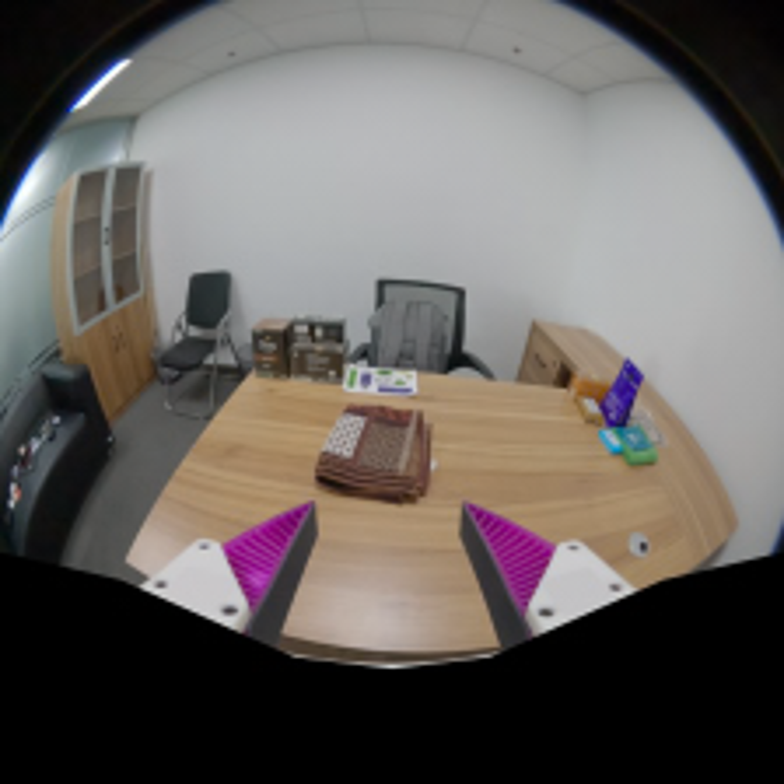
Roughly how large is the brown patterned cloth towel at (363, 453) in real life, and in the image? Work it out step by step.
Physical size ≈ 20.2 cm
Edge pixels: (320, 453), (428, 453)
Apparent size = 428 - 320 = 108 px
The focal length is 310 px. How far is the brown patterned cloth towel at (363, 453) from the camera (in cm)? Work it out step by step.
Distance from the camera = focal length × physical size / apparent size = 310 × 20.2 / 108 = 58.0 cm
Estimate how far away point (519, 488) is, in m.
0.540
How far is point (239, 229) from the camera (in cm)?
160.6
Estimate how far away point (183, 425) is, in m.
1.650
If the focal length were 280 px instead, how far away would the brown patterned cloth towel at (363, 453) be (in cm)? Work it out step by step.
Distance from the camera = focal length × physical size / apparent size = 280 × 20.2 / 108 = 52.4 cm
